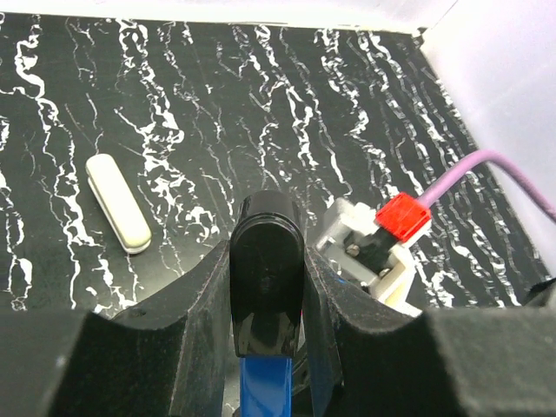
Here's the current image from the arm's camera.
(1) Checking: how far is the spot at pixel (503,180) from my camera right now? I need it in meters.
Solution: 0.655 m.
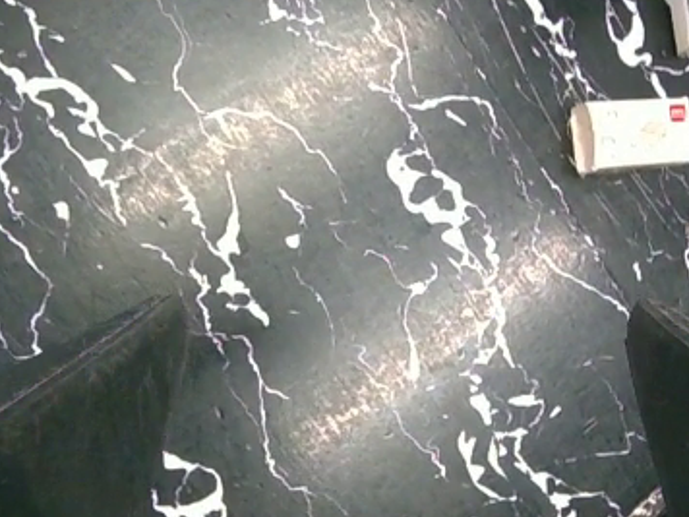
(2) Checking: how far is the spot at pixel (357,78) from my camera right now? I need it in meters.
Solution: 0.328 m.
